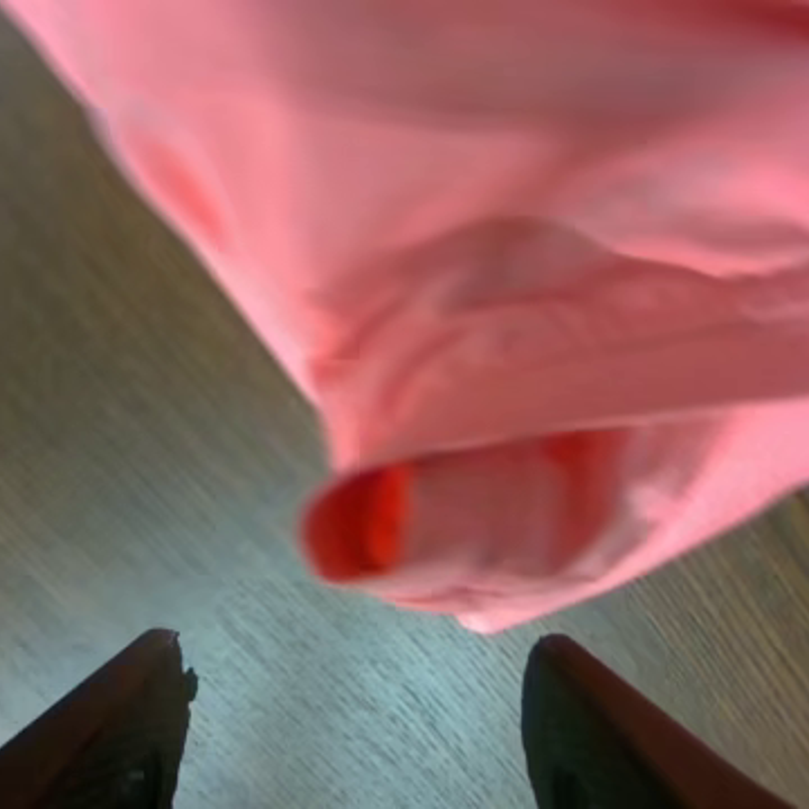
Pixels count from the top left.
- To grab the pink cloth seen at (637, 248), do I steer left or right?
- Right
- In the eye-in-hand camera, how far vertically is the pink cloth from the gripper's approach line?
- 4.0 cm up
